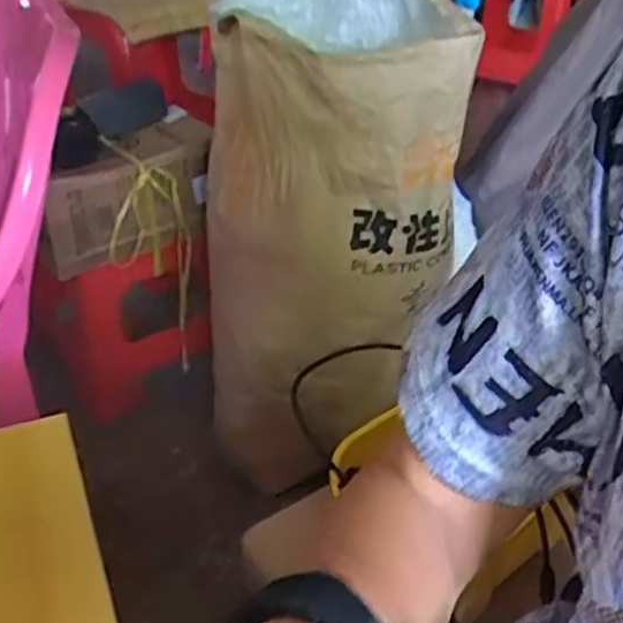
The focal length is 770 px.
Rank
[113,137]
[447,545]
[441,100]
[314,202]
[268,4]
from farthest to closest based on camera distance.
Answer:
[113,137] → [268,4] → [314,202] → [441,100] → [447,545]

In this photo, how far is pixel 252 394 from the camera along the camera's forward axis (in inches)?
42.22

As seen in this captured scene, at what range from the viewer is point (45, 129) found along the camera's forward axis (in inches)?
23.82

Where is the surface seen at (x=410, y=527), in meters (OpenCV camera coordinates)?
(0.041, 0.089, 0.315)

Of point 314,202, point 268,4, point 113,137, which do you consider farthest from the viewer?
point 113,137

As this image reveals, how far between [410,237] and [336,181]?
0.359ft

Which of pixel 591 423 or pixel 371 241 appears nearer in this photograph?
pixel 591 423

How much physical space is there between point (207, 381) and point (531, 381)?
115.4 cm

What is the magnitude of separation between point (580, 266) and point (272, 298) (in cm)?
74.9

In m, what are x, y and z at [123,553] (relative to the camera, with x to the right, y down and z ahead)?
(-0.252, 0.325, 1.039)

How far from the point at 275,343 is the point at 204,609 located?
354mm

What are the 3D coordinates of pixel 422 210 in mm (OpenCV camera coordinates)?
(130, -119, 909)

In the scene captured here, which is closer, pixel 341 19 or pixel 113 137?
pixel 341 19

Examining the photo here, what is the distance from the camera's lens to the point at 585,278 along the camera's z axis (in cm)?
26.0

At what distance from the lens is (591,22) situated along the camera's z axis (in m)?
1.002

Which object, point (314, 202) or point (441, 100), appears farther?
point (314, 202)

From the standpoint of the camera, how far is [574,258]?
266 mm

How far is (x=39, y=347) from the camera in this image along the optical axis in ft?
4.010

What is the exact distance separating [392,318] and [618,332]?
29.02 inches

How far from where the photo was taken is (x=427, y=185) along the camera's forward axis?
89.7 centimetres

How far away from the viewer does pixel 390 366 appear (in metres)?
1.065

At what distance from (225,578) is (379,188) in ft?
1.770

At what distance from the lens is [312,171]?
927 mm
